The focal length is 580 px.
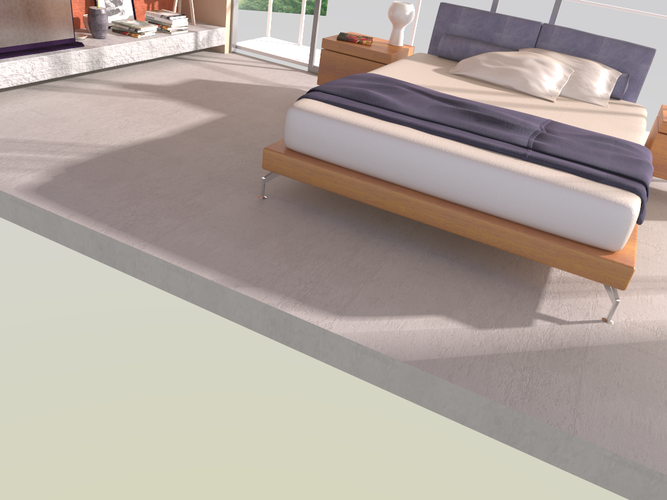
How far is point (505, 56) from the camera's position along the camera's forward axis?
4.19 m

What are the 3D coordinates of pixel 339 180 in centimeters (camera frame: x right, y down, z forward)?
(3, -37, 307)

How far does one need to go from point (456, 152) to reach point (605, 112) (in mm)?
1706

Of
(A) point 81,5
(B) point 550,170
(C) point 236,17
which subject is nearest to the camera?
(B) point 550,170

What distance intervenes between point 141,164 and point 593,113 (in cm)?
293

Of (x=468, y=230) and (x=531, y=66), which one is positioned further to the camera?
(x=531, y=66)

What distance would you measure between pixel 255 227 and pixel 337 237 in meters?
0.44

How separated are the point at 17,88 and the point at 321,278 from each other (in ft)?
10.5

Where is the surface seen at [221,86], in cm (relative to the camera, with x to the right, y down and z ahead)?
(-100, -147, 518)

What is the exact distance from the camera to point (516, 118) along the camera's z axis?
331 cm

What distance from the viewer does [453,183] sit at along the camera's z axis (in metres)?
2.83

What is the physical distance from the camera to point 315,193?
3520mm

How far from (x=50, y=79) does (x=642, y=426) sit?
475 centimetres

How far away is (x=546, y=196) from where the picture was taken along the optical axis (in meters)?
2.66

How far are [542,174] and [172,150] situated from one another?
7.61 feet

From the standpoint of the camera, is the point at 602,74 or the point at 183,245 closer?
the point at 183,245

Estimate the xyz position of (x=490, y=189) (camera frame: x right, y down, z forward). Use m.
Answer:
(0.75, -0.29, 2.76)

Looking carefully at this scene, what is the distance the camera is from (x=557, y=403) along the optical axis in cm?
220

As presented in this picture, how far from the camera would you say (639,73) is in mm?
4291

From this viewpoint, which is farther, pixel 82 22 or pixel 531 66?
pixel 82 22

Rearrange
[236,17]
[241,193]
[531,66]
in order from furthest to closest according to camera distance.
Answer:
[236,17] → [531,66] → [241,193]

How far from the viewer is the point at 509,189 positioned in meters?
2.72

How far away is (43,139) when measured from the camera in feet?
12.0
